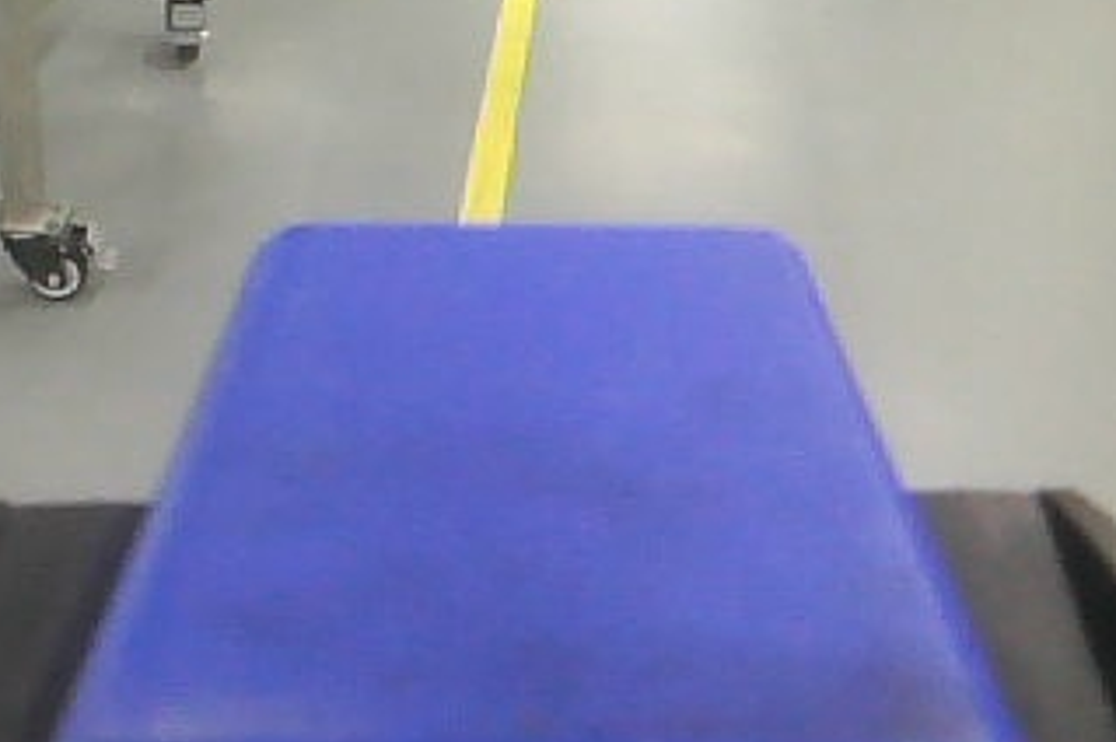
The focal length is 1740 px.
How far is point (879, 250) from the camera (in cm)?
231.4
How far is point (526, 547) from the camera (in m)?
0.08
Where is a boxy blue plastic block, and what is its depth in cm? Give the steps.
Pixel: (537, 691)
Edges: (99, 633), (970, 633)
Apparent size = 970 - 99 = 871 px
Real size ≈ 3.9 cm
Depth = focal length * real size / apparent size = 1740 * 3.9 / 871 = 7.8 cm
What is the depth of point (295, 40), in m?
2.77
